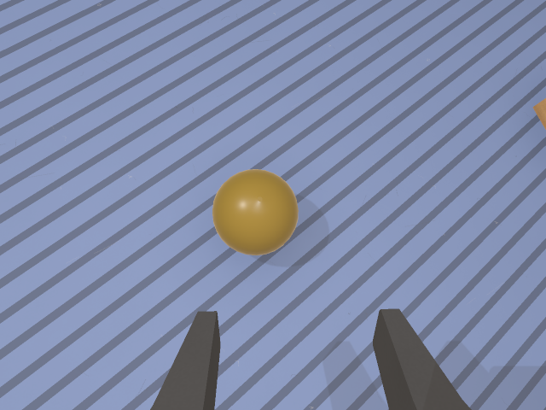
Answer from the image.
Q: Depth-wise, the surface at (472, 49) or the ball located at (255, 212): which comes first?
A: The ball located at (255, 212).
Q: Which one is less deep in the scene, the surface at (499, 140) or the surface at (348, 360)?
A: The surface at (348, 360).
Q: Depth to the surface at (129, 31), please. (in millimetres)
A: 245 millimeters.
Q: At what distance from the camera does the surface at (21, 343) appear? (in millimetres)
A: 188 millimeters.
Q: depth from camera for the surface at (345, 91)
(in millimetres)
A: 253 millimeters.
